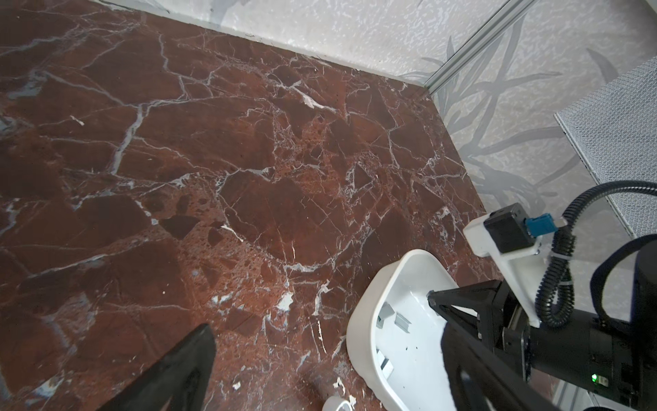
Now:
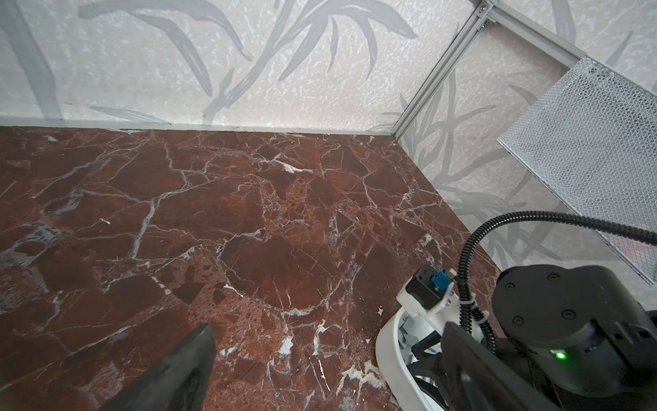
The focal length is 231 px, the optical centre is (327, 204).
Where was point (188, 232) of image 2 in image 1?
[183, 154]
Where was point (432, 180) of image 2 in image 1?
[458, 149]
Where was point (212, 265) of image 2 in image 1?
[209, 200]
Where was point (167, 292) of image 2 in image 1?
[154, 222]
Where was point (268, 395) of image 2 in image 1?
[261, 350]
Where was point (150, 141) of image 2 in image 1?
[140, 27]
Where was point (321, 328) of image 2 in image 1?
[325, 288]
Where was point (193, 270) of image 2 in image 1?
[187, 201]
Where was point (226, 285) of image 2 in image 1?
[224, 225]
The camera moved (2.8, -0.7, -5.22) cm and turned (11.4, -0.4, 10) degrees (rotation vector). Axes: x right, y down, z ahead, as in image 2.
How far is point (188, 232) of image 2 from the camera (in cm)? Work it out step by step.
In image 1: (183, 154)
Lens distortion: small
With the camera's turn undone = (183, 154) rotated by (-11.4, 0.4, -10) degrees = (185, 226)
Disparity in y = 226 - 232 = -6 px, too small to triangulate
Estimated depth ≈ 30.8 cm
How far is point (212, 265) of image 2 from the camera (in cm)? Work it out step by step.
In image 1: (209, 200)
Lens distortion: small
With the camera's turn undone = (209, 200) rotated by (-11.4, 0.4, -10) degrees = (213, 267)
Disparity in y = 267 - 265 = 2 px, too small to triangulate
Estimated depth ≈ 29.6 cm
